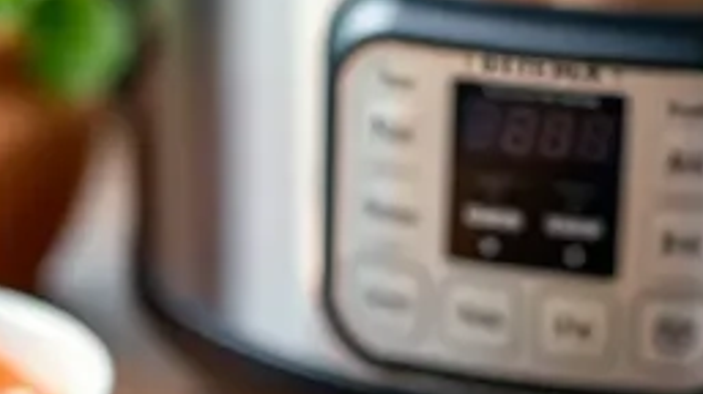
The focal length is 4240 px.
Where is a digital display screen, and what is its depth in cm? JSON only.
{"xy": [537, 179], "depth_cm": 116.5}
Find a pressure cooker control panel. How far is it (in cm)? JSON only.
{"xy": [551, 195], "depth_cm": 116.5}
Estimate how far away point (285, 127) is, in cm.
121.5
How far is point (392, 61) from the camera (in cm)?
117.1
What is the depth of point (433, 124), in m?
1.172
